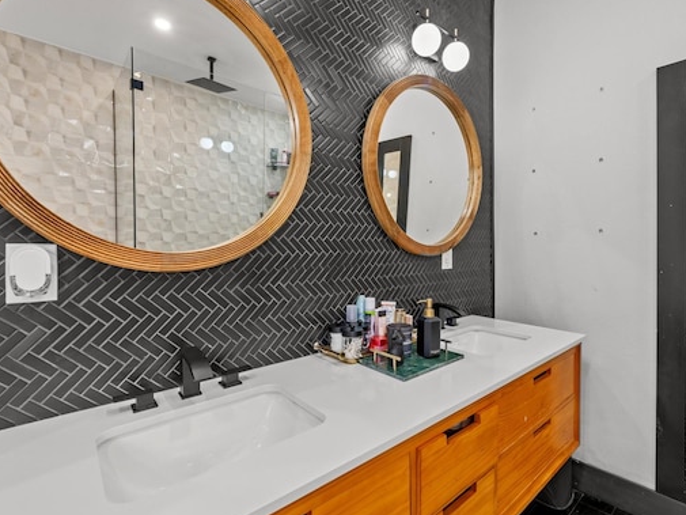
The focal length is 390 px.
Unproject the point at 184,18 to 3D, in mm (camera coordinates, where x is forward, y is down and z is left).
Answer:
(1220, -744, 488)

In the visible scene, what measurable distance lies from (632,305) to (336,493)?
1.78m

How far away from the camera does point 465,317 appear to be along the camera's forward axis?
87.4 inches

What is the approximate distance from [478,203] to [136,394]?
1.90m

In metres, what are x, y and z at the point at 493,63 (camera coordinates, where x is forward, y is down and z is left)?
(2.38, -1.25, -0.98)

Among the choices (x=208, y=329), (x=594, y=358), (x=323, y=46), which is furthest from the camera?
(x=594, y=358)

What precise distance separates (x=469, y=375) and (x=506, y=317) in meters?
1.21

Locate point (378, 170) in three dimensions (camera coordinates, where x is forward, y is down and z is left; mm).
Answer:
(1720, -393, -165)

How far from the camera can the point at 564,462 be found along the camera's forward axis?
180 cm

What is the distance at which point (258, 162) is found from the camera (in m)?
1.37

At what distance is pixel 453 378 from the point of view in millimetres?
1269

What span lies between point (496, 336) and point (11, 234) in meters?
1.89

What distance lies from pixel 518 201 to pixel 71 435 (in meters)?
2.27

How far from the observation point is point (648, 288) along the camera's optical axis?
5.77 ft

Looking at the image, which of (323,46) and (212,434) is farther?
(323,46)

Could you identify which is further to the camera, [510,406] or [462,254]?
[462,254]

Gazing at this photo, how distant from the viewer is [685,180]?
161 centimetres

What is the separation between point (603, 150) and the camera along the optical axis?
1.89m

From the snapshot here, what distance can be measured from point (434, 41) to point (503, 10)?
973 millimetres

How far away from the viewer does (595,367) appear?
1.96m

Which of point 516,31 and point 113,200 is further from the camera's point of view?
point 516,31

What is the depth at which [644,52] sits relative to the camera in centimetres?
173

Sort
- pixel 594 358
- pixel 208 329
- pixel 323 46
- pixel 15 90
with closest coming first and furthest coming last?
pixel 15 90 < pixel 208 329 < pixel 323 46 < pixel 594 358
